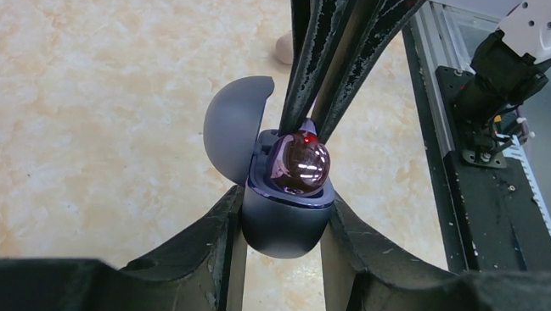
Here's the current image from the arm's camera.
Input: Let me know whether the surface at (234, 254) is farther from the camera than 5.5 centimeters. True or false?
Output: True
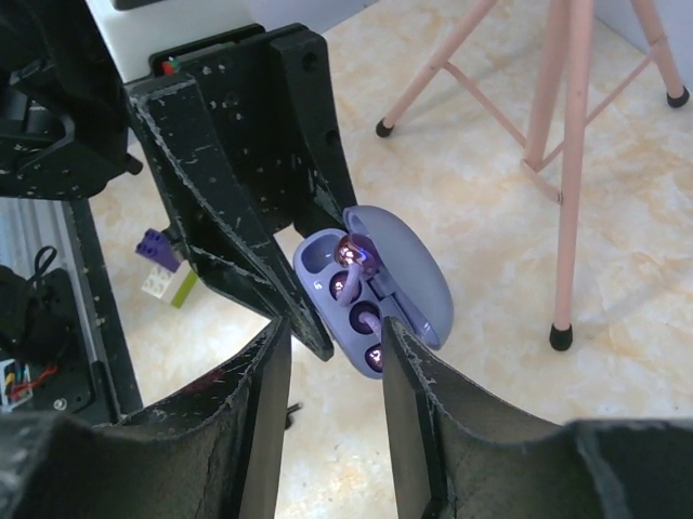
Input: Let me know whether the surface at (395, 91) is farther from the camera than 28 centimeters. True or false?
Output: True
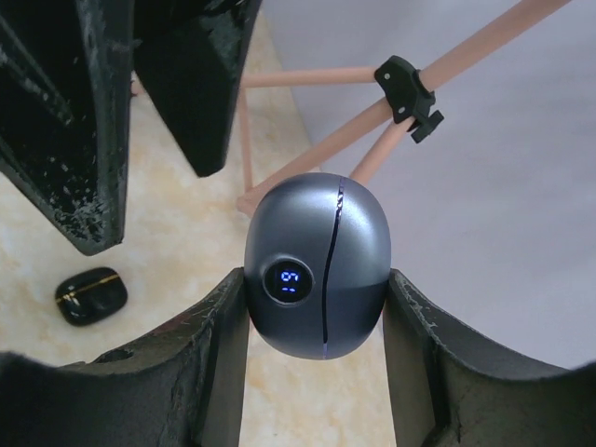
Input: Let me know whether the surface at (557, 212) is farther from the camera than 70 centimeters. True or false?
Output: False
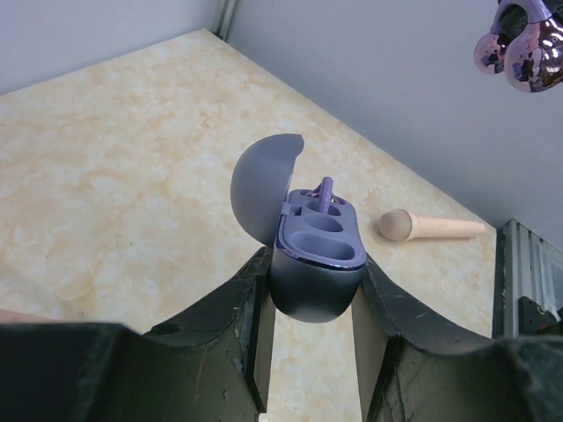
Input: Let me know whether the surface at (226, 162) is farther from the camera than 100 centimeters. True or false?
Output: False
